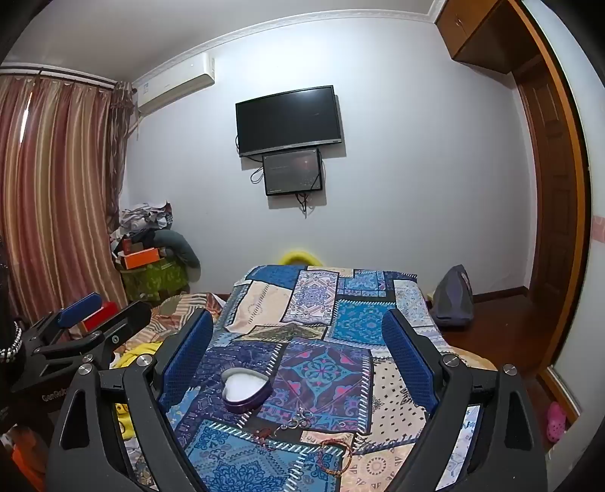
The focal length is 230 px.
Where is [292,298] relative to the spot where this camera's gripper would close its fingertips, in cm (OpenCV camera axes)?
(-1.0, 14.5, 75.1)

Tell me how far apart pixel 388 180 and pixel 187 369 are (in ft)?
5.28

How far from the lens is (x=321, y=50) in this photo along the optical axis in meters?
1.29

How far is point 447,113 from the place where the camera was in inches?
47.99

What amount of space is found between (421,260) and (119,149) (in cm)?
285.5

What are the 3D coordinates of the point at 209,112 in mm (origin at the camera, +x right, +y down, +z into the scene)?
(-702, -1132, 1584)

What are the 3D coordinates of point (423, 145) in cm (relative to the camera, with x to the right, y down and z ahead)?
(89.4, -72.6, 133.0)

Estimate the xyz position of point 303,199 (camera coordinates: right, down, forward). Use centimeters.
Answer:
(5.5, -35.5, 160.2)

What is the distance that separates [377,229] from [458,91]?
4.404 ft

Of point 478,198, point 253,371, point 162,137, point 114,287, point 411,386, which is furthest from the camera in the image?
point 162,137

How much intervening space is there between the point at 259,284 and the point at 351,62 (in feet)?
5.46

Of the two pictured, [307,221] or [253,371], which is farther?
[307,221]

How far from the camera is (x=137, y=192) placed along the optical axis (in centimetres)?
188.1

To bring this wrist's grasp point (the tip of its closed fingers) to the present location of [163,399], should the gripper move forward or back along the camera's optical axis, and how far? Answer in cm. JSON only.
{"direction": "back", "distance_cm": 6.8}

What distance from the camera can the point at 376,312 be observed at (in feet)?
2.49

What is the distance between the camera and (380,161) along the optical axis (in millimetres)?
1429

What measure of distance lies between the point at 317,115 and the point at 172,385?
162.9 centimetres

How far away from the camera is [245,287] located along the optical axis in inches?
35.57

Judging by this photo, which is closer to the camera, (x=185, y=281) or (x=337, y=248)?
(x=337, y=248)

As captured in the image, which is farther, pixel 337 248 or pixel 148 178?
pixel 148 178

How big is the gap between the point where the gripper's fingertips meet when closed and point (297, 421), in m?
0.32

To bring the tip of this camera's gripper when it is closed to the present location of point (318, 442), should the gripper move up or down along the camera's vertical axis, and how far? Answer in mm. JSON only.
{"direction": "down", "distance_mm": 265}

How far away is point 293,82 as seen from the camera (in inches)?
55.44

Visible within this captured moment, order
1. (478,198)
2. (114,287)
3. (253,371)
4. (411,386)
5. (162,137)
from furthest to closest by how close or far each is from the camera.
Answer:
(162,137)
(114,287)
(478,198)
(253,371)
(411,386)

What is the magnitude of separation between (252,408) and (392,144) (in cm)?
162.2

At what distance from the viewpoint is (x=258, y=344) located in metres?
0.52

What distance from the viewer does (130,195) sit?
190.3 centimetres
